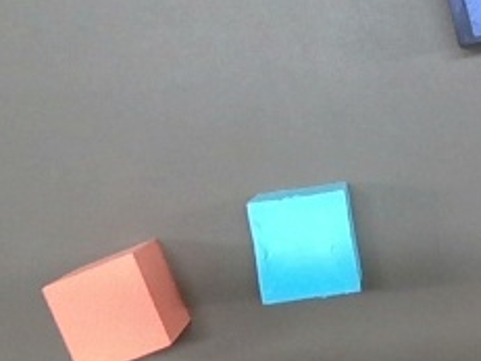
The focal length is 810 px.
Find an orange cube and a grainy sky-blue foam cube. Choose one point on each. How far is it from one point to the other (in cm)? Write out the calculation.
Orange cube: pixel (119, 311), depth ≈ 47.5 cm
Grainy sky-blue foam cube: pixel (305, 245), depth ≈ 46.9 cm
Offset in the image plane ≈ 11.6 cm
Depth offset = 47.5 − 46.9 = 0.6 cm
Distance = √(offset in the image plane² + depth offset²) = √(11.6² + 0.6²) = 11.6 cm
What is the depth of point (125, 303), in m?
0.474
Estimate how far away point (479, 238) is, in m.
0.525
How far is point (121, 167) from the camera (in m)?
0.528
